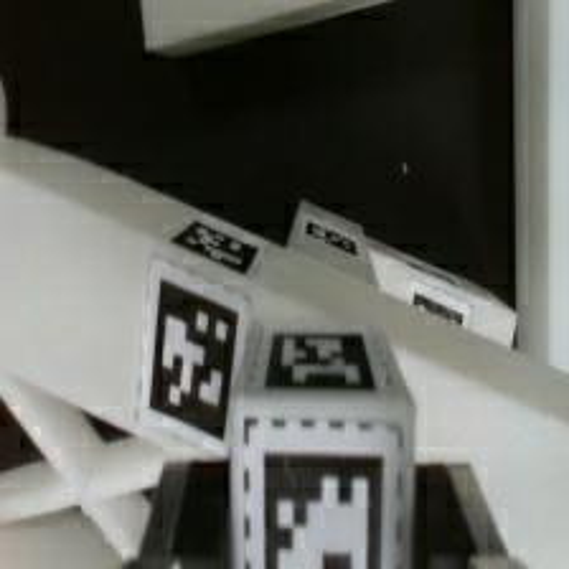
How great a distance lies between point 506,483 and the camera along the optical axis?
9.9 centimetres

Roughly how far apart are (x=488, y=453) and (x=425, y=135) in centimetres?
10.2

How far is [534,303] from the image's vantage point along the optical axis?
16.3 centimetres

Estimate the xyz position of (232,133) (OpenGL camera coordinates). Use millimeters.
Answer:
(-27, 39, -189)

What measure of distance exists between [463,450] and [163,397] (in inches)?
2.88

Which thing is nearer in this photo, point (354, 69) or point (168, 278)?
point (168, 278)

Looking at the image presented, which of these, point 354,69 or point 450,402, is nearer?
point 450,402

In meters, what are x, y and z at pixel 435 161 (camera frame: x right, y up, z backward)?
(0.066, 0.030, -0.181)

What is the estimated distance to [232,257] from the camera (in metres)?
0.10

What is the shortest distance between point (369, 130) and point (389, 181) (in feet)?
0.05

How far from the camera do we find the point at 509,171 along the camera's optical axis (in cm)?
17.9

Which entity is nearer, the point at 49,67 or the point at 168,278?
the point at 168,278

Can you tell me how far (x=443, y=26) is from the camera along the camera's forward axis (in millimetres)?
173

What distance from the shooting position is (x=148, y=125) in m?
0.19

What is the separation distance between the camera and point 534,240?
0.16 metres

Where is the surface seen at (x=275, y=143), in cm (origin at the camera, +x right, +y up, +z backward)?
(-0.6, 3.6, -18.8)

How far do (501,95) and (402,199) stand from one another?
0.05m

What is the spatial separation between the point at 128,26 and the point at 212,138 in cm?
4.8

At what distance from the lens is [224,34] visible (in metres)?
0.16

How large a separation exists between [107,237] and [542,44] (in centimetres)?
15.4

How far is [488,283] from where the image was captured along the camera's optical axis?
186 mm
